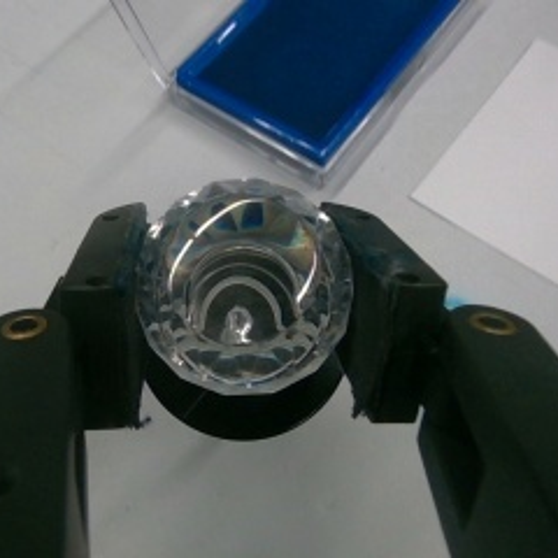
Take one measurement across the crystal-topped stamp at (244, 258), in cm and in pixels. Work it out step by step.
Physical size: about 4.2 cm
Edge pixels: (244, 180), (244, 394)
Size in the image = 394 - 180 = 214 px
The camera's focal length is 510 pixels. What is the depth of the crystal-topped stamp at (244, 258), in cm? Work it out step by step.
Distance = focal length * physical size / size in the image = 510 * 4.2 / 214 = 10.0 cm
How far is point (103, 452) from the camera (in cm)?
18.5
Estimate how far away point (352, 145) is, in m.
0.216
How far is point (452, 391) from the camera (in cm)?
7.5
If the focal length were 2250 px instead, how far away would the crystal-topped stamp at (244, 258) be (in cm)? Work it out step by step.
Distance = focal length * physical size / size in the image = 2250 * 4.2 / 214 = 44.2 cm
